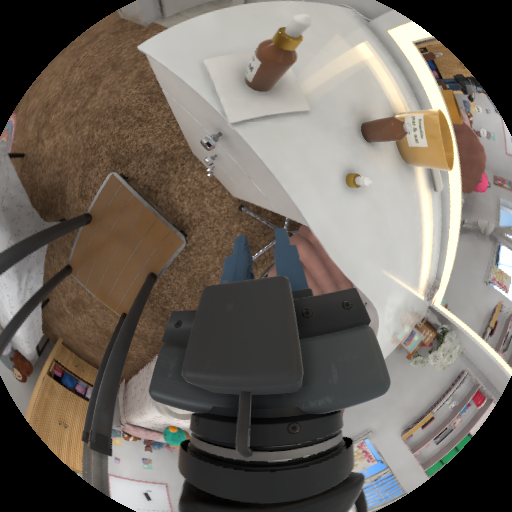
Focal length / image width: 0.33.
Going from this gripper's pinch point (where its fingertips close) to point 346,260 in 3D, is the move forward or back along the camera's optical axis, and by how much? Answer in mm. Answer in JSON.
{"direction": "forward", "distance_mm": 64}

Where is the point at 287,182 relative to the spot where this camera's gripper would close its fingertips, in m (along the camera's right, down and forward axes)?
(0.025, -0.063, 0.001)

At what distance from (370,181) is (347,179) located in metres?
0.03

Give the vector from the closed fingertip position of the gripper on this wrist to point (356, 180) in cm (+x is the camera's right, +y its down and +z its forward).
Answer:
(11.0, -7.7, 0.2)

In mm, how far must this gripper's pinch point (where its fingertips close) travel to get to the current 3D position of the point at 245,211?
749

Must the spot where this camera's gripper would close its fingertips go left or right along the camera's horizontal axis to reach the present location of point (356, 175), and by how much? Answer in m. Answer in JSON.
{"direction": "right", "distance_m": 0.111}

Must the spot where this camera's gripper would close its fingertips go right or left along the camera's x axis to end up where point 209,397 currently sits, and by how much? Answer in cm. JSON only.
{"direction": "left", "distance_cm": 2.3}

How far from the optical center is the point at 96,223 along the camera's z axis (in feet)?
1.99

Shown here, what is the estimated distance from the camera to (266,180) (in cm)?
19.9

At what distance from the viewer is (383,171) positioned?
18.2 centimetres

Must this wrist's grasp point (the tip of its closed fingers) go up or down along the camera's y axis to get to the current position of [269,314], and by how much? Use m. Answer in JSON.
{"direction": "down", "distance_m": 0.027}

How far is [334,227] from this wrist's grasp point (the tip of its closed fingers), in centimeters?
10.1

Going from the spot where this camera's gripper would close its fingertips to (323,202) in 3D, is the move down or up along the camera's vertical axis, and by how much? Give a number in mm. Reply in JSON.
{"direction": "up", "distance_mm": 50}

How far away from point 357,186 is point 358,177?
1.2 cm

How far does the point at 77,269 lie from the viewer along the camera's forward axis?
0.64 m

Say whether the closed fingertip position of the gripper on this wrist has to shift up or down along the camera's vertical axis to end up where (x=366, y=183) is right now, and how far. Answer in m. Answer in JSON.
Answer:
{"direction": "up", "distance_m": 0.069}

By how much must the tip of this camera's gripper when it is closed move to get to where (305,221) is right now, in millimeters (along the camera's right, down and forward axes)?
(50, -29, 28)

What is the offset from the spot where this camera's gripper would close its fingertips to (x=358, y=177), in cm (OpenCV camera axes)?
(11.2, -8.0, -0.1)

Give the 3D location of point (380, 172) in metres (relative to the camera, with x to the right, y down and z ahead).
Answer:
(0.183, -0.122, 0.182)
